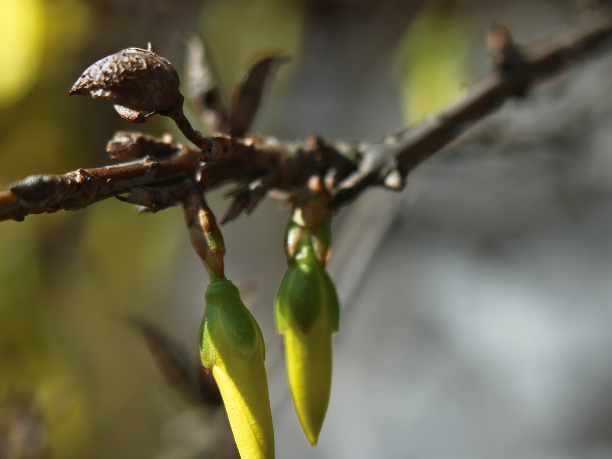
- What is the longest dimension of the unopened forsythia bud at 308,317? [centimetres] Leave out the unit.
= 2.2
- Can I get the width of the unopened forsythia bud at 308,317? [centimetres] Leave out the unit.
= 0.6
